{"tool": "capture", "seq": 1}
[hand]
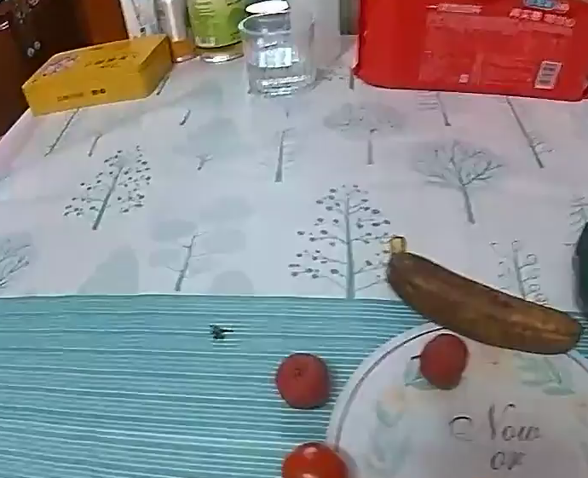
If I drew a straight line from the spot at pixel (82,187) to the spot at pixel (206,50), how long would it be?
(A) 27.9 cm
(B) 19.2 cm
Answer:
A
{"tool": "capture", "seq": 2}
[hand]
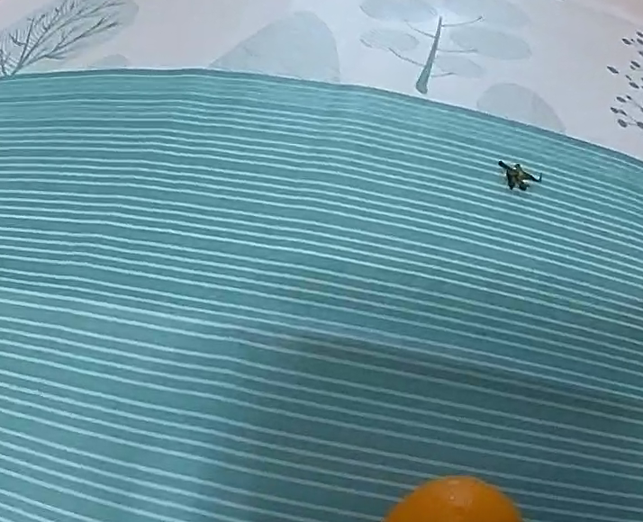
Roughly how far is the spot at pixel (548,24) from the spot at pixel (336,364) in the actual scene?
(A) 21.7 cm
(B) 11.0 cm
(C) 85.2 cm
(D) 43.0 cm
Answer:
A
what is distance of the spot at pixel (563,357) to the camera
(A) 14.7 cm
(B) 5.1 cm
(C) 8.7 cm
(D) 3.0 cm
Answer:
A
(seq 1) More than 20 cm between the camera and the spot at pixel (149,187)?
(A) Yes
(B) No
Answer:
A
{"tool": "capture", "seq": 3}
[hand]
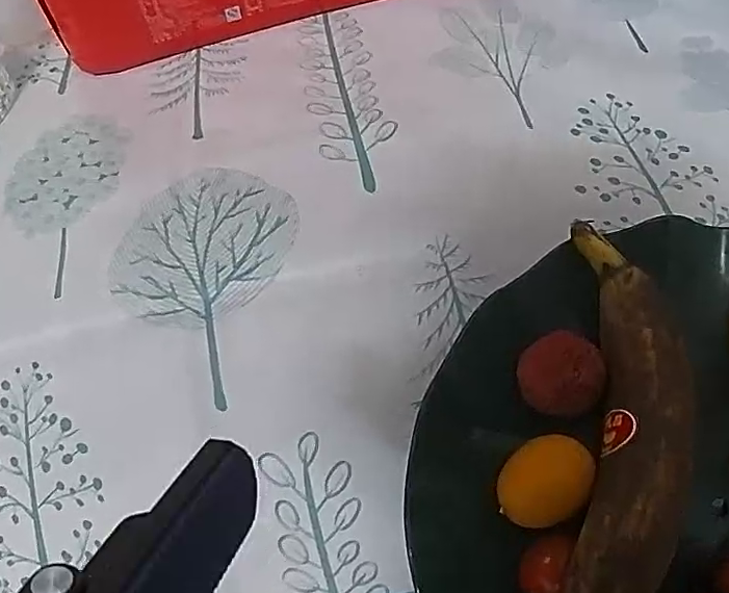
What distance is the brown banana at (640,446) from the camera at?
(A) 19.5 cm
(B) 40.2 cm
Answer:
A
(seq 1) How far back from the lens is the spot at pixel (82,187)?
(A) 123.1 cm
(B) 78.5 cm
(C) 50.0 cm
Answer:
C
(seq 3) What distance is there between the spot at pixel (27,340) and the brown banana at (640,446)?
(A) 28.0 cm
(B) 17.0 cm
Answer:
A
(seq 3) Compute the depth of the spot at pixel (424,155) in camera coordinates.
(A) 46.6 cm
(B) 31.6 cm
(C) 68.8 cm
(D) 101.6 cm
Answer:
B
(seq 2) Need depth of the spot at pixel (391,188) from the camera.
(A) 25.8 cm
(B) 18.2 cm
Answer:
B
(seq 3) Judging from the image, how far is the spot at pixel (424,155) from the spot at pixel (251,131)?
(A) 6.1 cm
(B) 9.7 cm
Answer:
B
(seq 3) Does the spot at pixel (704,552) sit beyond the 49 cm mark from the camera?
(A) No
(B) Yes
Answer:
A
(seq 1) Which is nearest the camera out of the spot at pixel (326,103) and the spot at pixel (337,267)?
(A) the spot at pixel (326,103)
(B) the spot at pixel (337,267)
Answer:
B
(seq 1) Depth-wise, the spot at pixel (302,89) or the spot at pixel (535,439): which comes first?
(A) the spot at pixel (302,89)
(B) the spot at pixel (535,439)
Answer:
B
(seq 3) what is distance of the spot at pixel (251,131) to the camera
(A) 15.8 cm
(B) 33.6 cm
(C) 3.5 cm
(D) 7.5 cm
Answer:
B
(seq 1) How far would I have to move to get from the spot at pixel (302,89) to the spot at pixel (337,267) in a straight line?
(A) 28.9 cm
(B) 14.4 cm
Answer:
A
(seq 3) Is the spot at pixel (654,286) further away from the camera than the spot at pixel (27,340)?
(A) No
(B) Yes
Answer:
A
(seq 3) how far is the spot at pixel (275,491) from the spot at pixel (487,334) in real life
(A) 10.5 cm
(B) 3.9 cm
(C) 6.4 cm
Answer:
A
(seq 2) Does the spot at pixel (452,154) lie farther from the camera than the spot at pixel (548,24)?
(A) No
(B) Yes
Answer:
A
